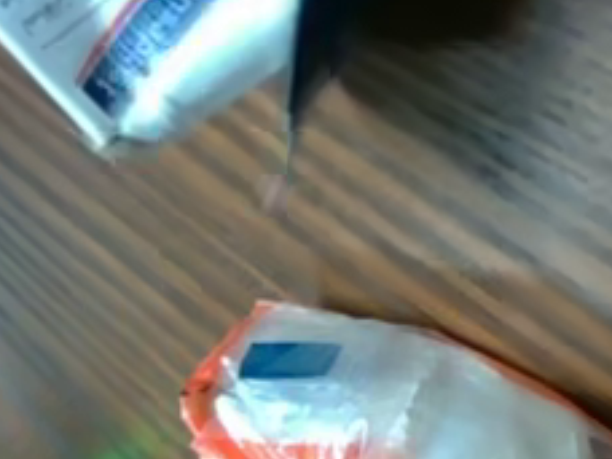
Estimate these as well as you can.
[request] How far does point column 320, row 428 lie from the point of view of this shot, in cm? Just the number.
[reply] 9.4
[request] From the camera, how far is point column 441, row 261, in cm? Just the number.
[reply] 9.4
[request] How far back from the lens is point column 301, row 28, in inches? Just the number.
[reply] 2.8
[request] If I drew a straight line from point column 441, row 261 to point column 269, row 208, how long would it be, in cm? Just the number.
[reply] 2.7
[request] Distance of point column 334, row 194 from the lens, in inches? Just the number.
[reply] 4.0
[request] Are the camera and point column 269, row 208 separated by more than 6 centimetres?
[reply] yes
